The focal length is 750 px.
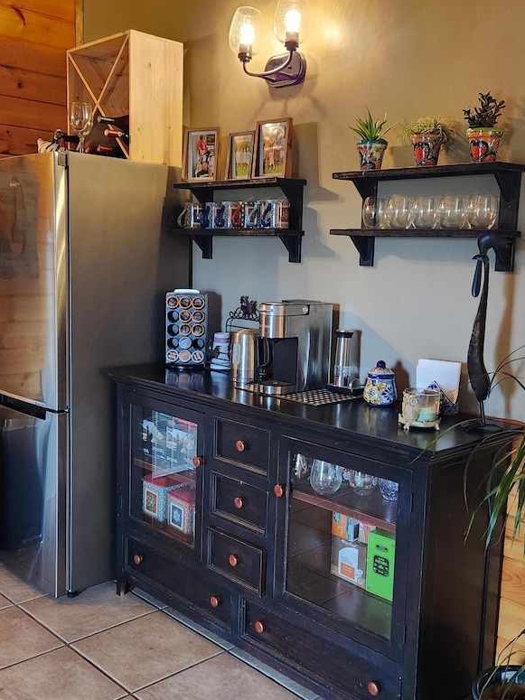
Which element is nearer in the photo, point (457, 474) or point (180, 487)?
point (457, 474)

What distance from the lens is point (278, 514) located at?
7.54 ft

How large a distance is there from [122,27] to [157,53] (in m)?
0.51

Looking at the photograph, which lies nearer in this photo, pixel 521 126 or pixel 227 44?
pixel 521 126

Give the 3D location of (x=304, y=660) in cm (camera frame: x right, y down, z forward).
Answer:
(13, 96, 228)

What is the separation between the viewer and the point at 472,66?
90.1 inches

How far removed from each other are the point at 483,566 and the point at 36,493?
1725 mm

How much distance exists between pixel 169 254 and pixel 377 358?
1.06 metres

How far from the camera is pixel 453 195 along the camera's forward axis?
7.47 feet

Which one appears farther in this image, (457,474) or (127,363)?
(127,363)

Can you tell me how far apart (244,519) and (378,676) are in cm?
63

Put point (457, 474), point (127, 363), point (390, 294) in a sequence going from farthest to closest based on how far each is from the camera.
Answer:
point (127, 363), point (390, 294), point (457, 474)

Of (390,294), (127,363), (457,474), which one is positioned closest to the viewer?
(457,474)

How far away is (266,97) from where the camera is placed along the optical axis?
116 inches

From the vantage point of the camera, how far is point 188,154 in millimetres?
3128

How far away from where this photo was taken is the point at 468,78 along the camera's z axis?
2299 millimetres

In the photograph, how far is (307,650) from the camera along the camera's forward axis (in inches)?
89.3

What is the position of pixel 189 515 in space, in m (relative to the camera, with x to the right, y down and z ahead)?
(-0.26, 0.60, 2.67)

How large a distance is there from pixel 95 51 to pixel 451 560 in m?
2.57

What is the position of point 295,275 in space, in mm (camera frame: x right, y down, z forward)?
(126, -290, 2896)

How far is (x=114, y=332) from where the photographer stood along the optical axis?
9.71ft

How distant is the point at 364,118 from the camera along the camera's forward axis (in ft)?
8.55

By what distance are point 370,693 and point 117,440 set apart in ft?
4.51
